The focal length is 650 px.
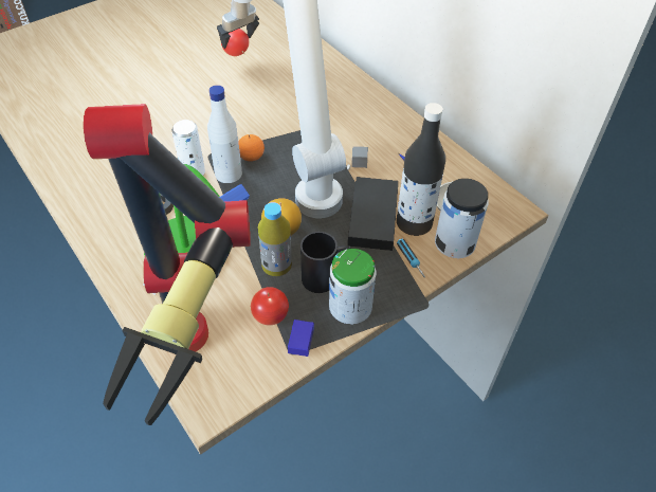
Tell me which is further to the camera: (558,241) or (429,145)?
(558,241)

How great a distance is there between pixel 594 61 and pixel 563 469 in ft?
4.284

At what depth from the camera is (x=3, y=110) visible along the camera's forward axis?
1.569 metres

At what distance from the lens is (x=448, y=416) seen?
207.9cm

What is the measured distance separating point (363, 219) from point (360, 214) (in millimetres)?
15

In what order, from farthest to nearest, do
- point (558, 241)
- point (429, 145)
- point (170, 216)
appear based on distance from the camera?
point (558, 241) → point (170, 216) → point (429, 145)

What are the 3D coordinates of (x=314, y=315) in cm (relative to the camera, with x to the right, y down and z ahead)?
(-2.5, 12.9, 121.6)

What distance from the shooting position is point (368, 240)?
1.298m

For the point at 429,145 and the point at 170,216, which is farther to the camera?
the point at 170,216

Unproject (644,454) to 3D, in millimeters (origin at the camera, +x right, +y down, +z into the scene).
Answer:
(954, 627, 2013)

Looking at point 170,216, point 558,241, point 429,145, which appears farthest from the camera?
point 558,241

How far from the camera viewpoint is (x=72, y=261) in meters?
2.434

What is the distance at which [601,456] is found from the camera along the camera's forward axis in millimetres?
2007

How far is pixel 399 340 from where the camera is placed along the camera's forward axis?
2.246m

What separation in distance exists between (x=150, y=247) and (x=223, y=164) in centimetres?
48.4

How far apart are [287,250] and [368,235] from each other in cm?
17.6

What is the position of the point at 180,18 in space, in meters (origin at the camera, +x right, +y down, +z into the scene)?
(-0.419, -0.646, 1.827)

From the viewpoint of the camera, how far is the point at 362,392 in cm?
212.6

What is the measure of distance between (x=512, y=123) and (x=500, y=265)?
0.422 m

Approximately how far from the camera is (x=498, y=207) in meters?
1.390

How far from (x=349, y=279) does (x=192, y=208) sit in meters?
0.376

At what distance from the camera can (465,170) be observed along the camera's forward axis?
1458 mm
